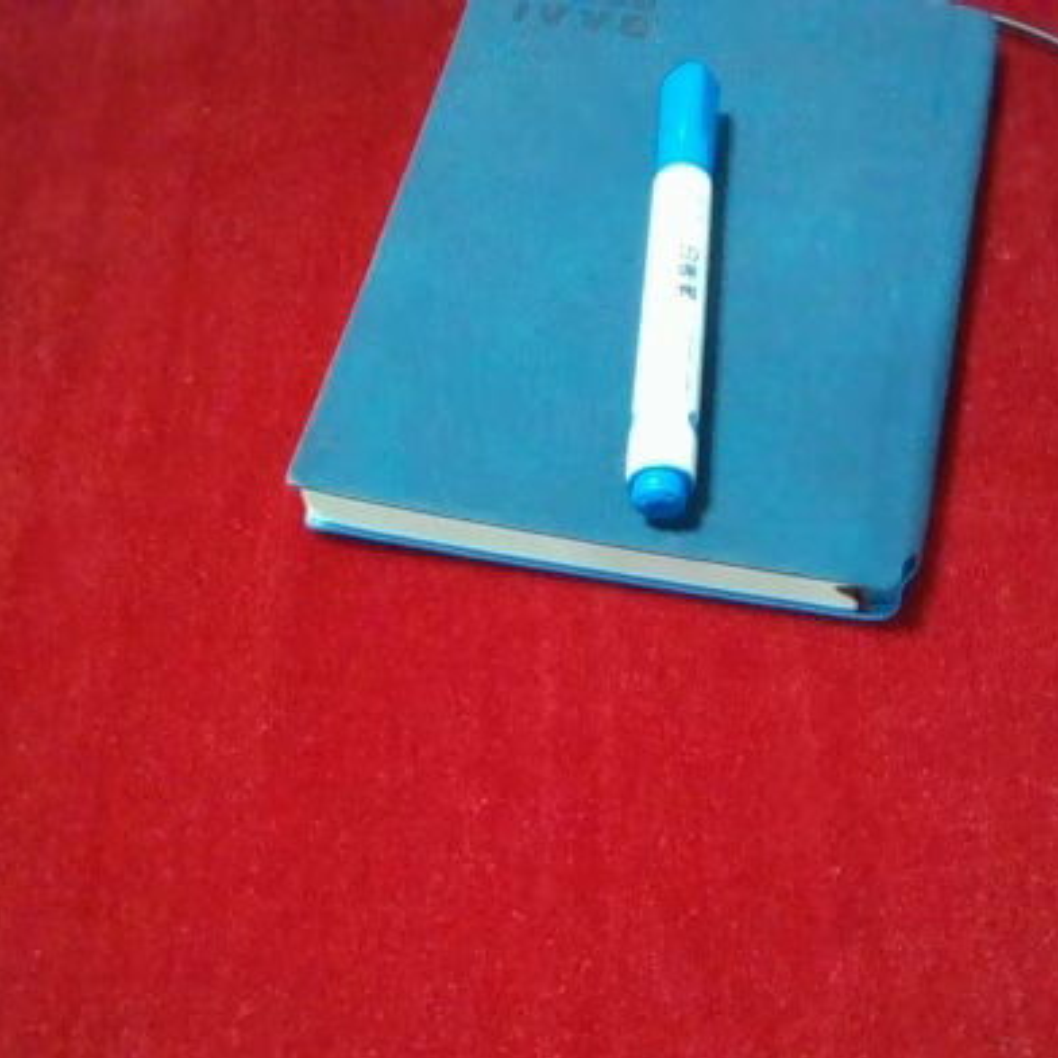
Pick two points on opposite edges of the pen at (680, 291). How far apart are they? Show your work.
Physical size ~ 1.6 cm
Opposite edges: (642, 289), (707, 293)
Apparent size = sqrt((707 - 642)**2 + (293 - 289)**2) = 65 px
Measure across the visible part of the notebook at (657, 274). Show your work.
Physical size ~ 15.4 cm
Opposite edges: (384, 231), (954, 321)
Apparent size = sqrt((954 - 384)**2 + (321 - 231)**2) = 577 px
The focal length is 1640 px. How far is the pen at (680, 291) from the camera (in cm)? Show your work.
Depth = focal length * physical size / apparent size = 1640 * 1.6 / 65 = 40.4 cm
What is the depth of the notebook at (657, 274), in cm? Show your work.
Depth = focal length * physical size / apparent size = 1640 * 15.4 / 577 = 43.8 cm
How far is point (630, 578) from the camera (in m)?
0.40
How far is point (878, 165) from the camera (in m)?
0.46
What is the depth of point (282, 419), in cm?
44.1
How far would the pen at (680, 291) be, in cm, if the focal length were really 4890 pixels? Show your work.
Depth = focal length * physical size / apparent size = 4890 * 1.6 / 65 = 120.4 cm
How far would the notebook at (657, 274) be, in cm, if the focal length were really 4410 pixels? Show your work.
Depth = focal length * physical size / apparent size = 4410 * 15.4 / 577 = 117.7 cm
